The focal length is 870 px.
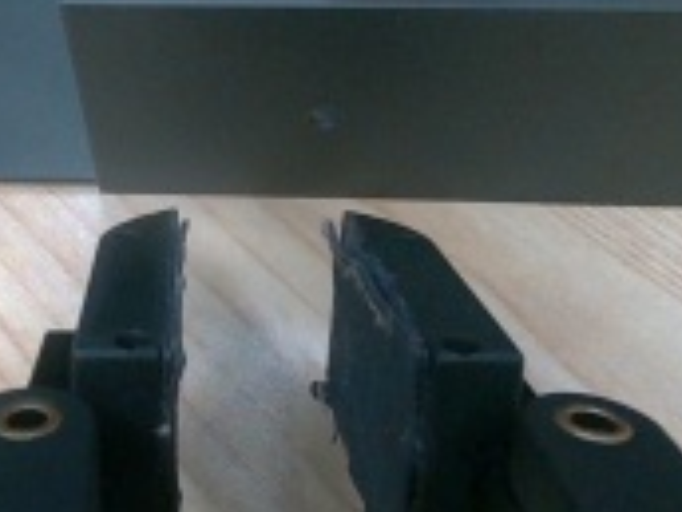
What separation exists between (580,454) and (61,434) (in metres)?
0.039

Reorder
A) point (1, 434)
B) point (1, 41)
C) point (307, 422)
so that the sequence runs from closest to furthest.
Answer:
point (1, 434), point (307, 422), point (1, 41)

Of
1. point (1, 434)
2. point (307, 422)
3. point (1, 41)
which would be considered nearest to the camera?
point (1, 434)

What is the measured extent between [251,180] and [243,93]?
21mm

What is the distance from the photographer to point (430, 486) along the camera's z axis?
76mm

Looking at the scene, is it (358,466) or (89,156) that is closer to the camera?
(358,466)

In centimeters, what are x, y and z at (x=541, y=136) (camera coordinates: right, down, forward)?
(2.6, -1.6, 12.1)

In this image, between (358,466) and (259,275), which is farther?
(259,275)

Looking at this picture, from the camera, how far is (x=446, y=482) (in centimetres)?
7.6

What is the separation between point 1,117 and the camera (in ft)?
0.435

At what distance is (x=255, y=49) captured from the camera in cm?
10.3

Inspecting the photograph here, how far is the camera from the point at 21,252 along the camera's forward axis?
0.123 metres

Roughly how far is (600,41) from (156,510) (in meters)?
0.072

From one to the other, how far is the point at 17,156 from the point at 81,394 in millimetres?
73

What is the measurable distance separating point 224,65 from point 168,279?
0.120ft

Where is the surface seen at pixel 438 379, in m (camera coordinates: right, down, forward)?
(0.007, 0.010, 0.073)

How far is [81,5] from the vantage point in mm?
94

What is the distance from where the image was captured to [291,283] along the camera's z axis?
12.6cm

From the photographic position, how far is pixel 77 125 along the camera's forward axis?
134 millimetres

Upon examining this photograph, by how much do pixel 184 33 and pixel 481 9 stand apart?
1.32 inches

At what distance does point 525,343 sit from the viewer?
0.126 meters

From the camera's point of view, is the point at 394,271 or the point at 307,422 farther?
the point at 307,422

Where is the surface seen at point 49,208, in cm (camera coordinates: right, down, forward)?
(-4.5, -0.7, 12.7)
